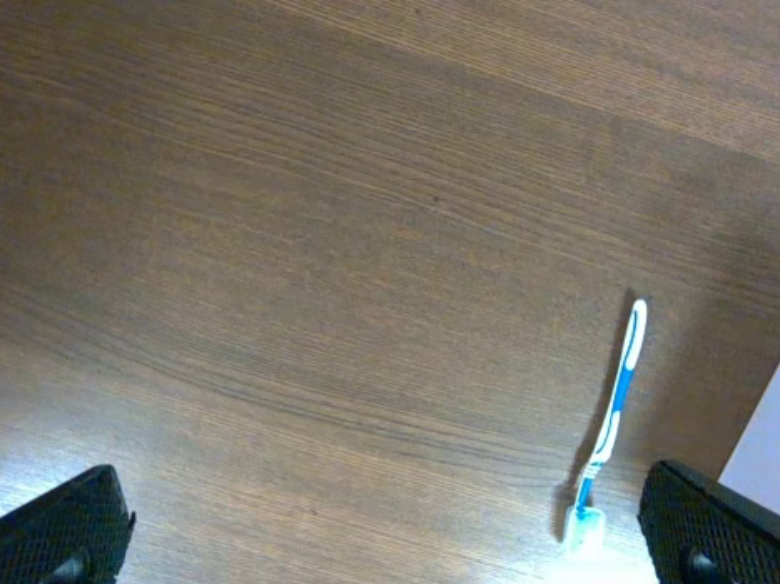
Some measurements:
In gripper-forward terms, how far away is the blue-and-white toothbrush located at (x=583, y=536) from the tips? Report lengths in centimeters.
Roughly 20.6 cm.
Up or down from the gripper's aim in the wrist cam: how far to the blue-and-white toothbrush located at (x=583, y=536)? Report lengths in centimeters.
It's 25.3 cm down.
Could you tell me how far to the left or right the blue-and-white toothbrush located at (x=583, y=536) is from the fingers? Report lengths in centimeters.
14.0 cm right to line up with the blue-and-white toothbrush located at (x=583, y=536).
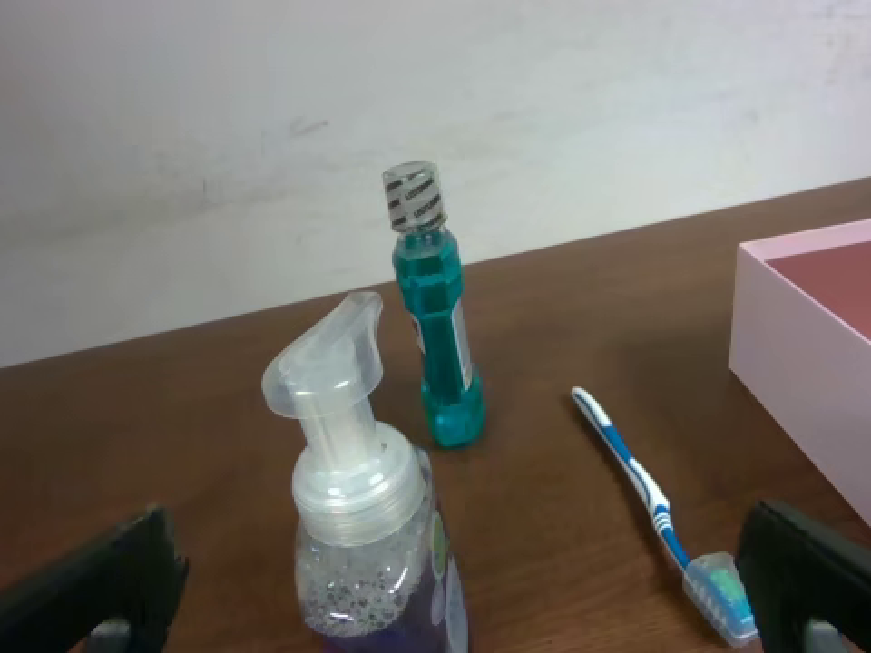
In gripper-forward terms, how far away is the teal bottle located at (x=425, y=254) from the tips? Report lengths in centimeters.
Roughly 23.8 cm.
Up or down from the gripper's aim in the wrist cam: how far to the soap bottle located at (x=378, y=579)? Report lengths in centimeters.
It's 7.2 cm down.
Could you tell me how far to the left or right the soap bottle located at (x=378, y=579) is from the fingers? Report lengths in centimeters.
2.6 cm left to line up with the soap bottle located at (x=378, y=579).
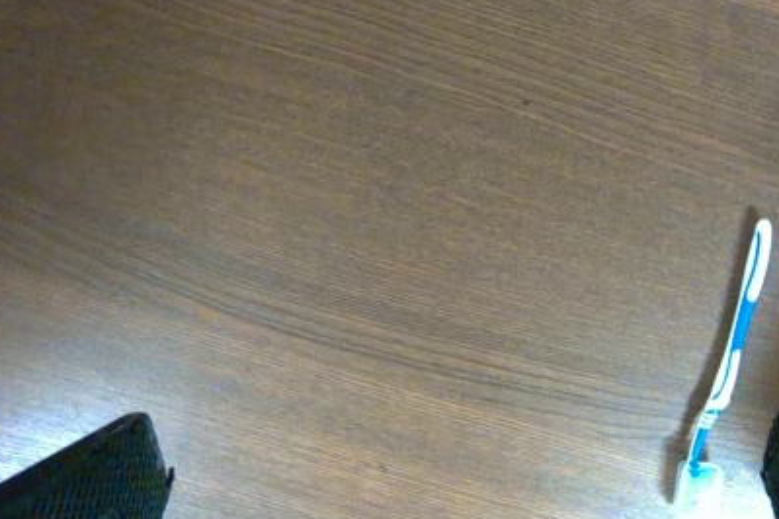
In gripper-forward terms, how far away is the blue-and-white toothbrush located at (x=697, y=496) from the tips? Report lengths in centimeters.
Roughly 20.6 cm.
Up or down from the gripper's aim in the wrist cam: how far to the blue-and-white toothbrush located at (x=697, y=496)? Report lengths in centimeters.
It's 25.3 cm down.
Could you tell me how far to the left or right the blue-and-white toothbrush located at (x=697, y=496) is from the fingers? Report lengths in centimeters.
14.0 cm right to line up with the blue-and-white toothbrush located at (x=697, y=496).
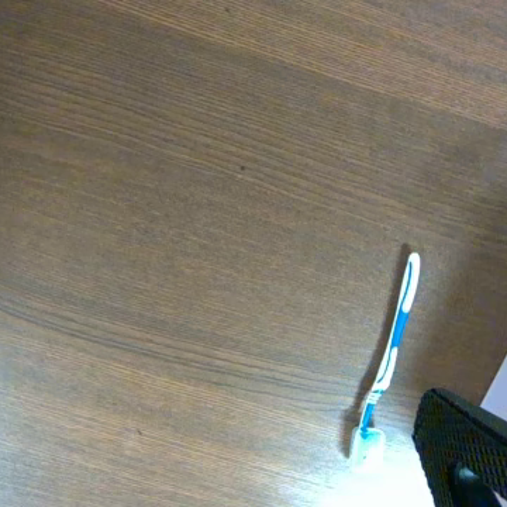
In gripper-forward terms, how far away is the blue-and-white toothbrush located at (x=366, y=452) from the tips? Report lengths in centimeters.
Roughly 20.5 cm.
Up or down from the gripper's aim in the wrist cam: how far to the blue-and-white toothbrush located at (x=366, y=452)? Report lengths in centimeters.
It's 25.3 cm down.
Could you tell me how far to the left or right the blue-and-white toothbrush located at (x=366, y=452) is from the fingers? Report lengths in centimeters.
14.0 cm right to line up with the blue-and-white toothbrush located at (x=366, y=452).
